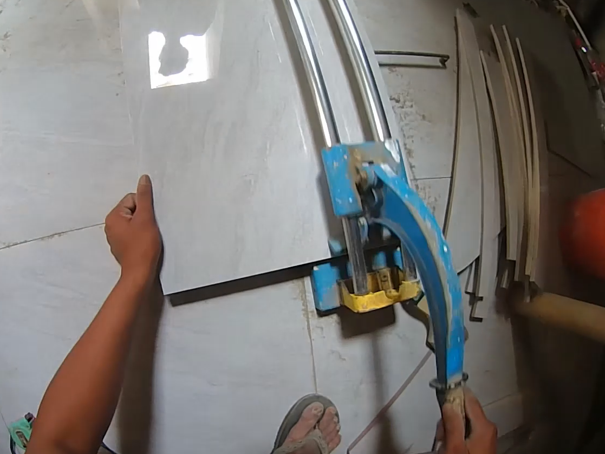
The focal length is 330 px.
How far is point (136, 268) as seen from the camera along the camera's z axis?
370 mm

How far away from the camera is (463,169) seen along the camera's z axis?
570mm

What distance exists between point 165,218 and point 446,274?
0.35 metres

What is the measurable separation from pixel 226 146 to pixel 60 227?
0.28m

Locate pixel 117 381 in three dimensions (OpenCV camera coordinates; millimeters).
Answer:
(-204, 170, 302)

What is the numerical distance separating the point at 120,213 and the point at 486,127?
0.67 metres

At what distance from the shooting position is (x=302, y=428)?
1.525ft

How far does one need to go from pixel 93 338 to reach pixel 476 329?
68.1cm

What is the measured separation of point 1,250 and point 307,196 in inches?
19.71

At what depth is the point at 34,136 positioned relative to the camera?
1.287ft

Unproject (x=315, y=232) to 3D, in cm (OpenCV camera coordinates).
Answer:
(1.8, 0.8, 47.0)

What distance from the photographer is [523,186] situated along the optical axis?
1.874 ft

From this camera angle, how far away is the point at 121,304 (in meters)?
0.34

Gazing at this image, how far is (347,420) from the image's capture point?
1.717 ft

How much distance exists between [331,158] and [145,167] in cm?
24.6

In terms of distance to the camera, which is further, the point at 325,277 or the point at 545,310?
the point at 545,310

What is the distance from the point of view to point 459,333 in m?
0.31

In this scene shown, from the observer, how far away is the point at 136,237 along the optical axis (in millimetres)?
380

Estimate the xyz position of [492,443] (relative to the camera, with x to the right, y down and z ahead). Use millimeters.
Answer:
(216, 217, 257)
